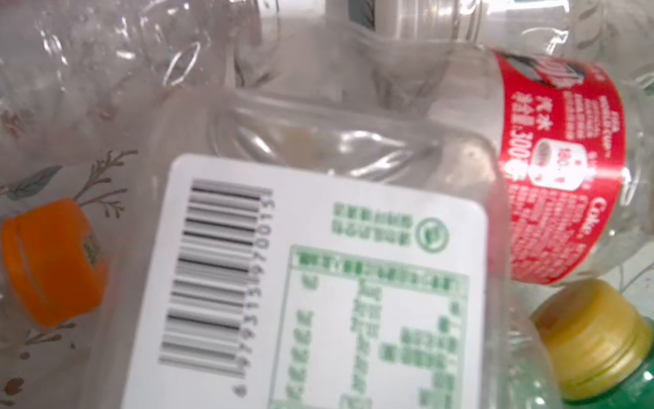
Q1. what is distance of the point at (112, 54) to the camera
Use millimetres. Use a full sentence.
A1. From the lens, the point at (112, 54) is about 130 mm away.

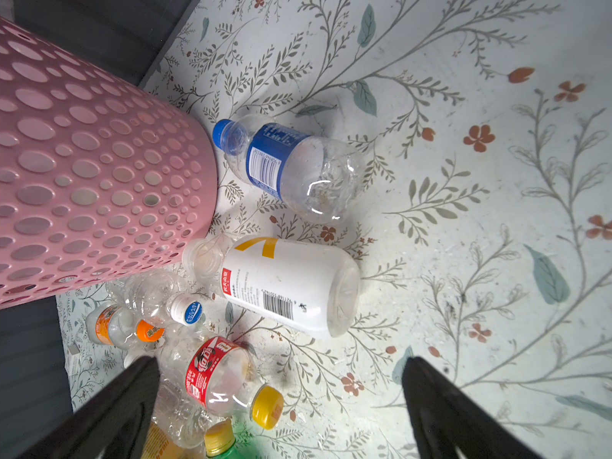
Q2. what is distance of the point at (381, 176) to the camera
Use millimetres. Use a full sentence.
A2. From the lens, the point at (381, 176) is about 217 mm away.

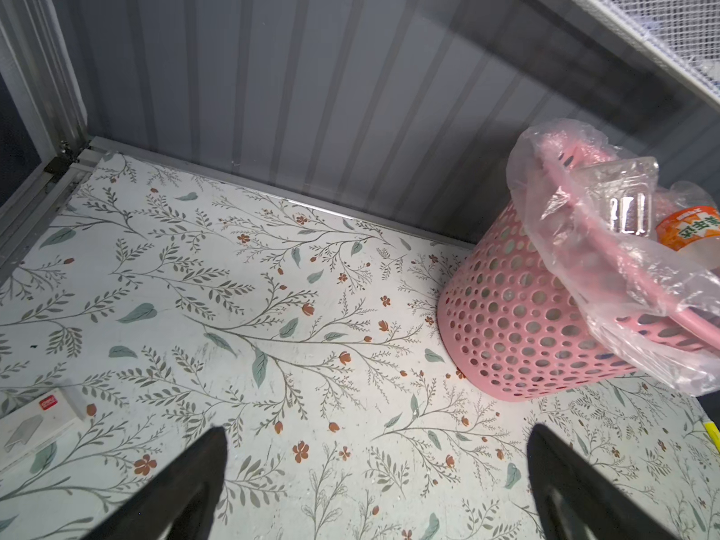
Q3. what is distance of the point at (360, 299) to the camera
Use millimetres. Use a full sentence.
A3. From the lens, the point at (360, 299) is about 431 mm away.

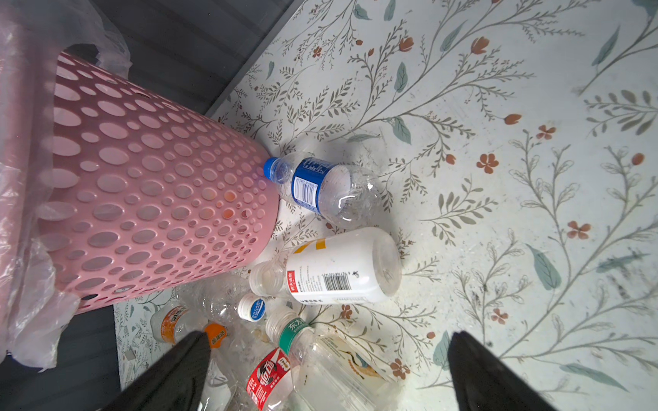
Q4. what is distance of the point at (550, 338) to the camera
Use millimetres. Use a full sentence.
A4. From the lens, the point at (550, 338) is about 203 mm away.

